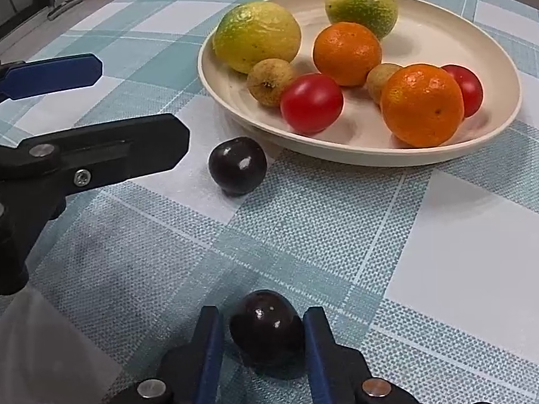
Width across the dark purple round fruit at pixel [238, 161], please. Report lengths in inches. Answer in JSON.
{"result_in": 1.0}
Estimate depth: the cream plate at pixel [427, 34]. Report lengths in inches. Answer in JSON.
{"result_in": 8.8}
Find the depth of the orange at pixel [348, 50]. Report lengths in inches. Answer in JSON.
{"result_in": 6.9}
